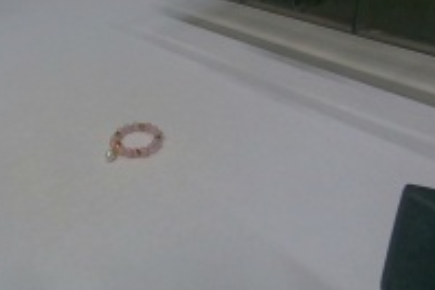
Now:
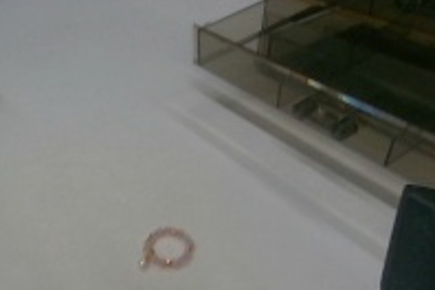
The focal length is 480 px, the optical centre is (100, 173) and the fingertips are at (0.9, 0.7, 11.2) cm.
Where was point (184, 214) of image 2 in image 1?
[151, 112]
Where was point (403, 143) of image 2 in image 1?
[371, 0]
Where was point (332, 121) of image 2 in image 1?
out of view
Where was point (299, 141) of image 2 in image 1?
[269, 43]
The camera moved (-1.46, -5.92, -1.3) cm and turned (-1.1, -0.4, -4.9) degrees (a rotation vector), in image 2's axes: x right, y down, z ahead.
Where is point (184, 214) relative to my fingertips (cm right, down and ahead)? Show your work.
In image 1: (151, 112)
Lens distortion: small
Without the rotation = (151, 112) rotated by (1.1, 0.4, 4.9) degrees = (160, 107)
Disparity in y = 107 - 214 = -107 px
Pixels from centre = 107 - 173 = -66 px
Depth = (focal length * move down - pixels from centre * move ahead) / disparity = (480 * (-5.92) - (-66) * (-1.3)) / (-107) = (-2841.6 - 85.8) / (-107) = -2927.4 / (-107) = 27.4 cm
Right of the camera = (x - centre x) * depth / focal length = (184 - 100) * 27.4 / 480 = 4.8 cm
Down from the camera = (y - centre y) * depth / focal length = (214 - 173) * 27.4 / 480 = 2.3 cm
Offset = (right, down, depth) - fingertips = (4.8, 2.3, 27.4) - (0.9, 0.7, 11.2) = (3.9, 1.6, 16.2) cm
Would closing now pinch that exact spot? no
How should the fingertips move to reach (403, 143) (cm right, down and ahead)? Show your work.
In image 1: (371, 0)
Lens distortion: small
Without the rotation = (371, 0) rotated by (1.1, 0.4, 4.9) degrees = (392, 13)
Disparity in y = 13 - 143 = -130 px
Pixels from centre = 13 - 173 = -160 px
Depth = (focal length * move down - pixels from centre * move ahead) / disparity = (480 * (-5.92) - (-160) * (-1.3)) / (-130) = (-2841.6 - 208) / (-130) = -3049.6 / (-130) = 23.5 cm
Right of the camera ~ 15.0 cm
Down from the camera ~ -1.4 cm
Offset = (right, down, depth) - fingertips = (15.0, -1.4, 23.5) - (0.9, 0.7, 11.2) = (14.1, -2.1, 12.3) cm
Would closing now pinch that exact spot? no
